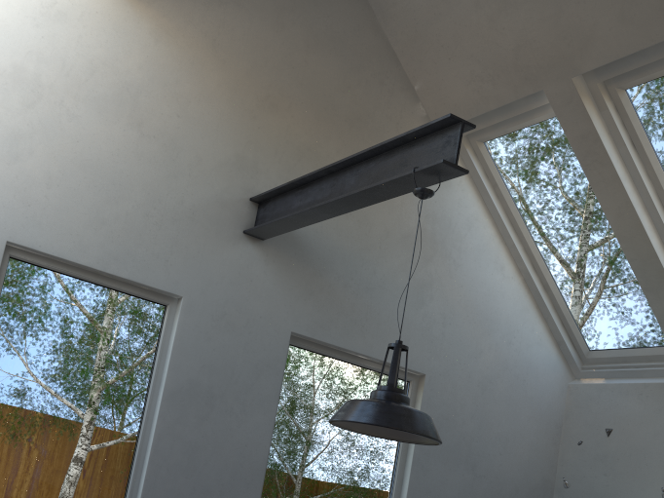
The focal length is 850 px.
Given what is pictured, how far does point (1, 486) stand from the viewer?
384cm

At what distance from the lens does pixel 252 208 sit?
4.81 m

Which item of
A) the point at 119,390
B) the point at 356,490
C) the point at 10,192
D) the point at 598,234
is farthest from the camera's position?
the point at 598,234

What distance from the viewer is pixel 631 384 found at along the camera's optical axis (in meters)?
5.64

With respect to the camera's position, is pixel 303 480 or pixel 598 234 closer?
pixel 303 480

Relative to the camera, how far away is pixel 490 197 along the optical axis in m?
5.78

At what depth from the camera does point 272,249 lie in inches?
191

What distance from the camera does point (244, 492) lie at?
450cm

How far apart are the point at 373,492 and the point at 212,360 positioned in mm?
1335

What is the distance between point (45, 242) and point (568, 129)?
2893mm

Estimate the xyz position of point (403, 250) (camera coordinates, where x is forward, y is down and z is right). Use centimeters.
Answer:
(539, 2, 42)

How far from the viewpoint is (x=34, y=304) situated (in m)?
4.09

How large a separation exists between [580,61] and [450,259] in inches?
54.6

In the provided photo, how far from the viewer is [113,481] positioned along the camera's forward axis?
4.17 metres

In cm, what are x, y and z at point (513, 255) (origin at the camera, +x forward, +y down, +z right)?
(590, 6, 115)

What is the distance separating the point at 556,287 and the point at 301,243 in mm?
1871

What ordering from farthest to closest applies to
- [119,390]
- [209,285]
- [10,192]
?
1. [209,285]
2. [119,390]
3. [10,192]

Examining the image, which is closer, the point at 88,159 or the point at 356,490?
the point at 88,159

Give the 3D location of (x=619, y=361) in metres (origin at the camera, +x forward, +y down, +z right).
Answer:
(5.81, 0.72, 1.78)

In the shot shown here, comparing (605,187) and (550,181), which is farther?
(550,181)

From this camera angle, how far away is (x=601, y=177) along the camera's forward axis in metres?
5.07

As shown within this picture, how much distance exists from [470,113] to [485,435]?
1.97 metres

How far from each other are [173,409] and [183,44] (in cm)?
199
